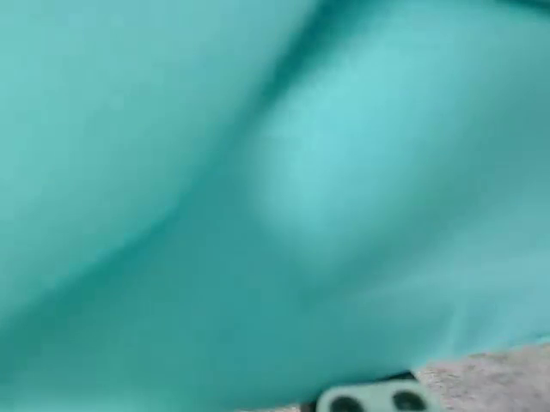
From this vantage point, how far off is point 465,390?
16.4 cm

